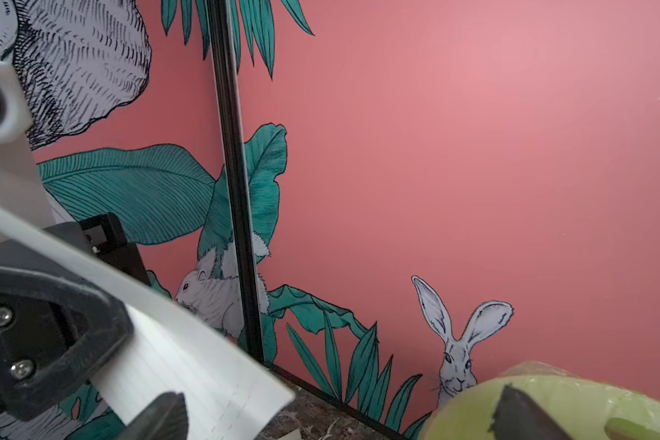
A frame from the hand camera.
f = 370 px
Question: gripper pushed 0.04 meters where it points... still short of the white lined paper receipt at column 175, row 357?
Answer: No.

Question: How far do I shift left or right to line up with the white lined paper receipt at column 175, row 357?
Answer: It comes to 2.1 inches to the left.

